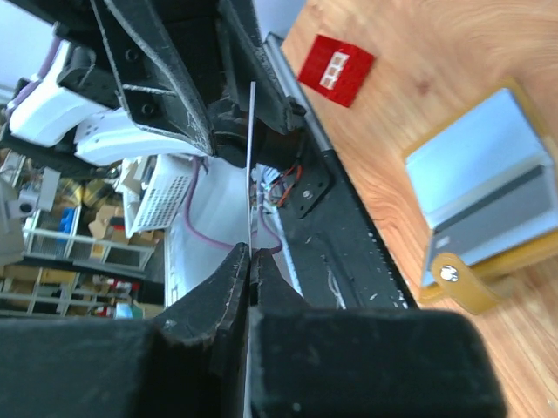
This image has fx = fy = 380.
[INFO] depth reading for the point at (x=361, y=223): 38.2cm
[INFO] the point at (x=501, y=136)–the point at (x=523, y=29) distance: 8.8cm
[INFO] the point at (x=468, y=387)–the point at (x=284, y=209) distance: 47.6cm
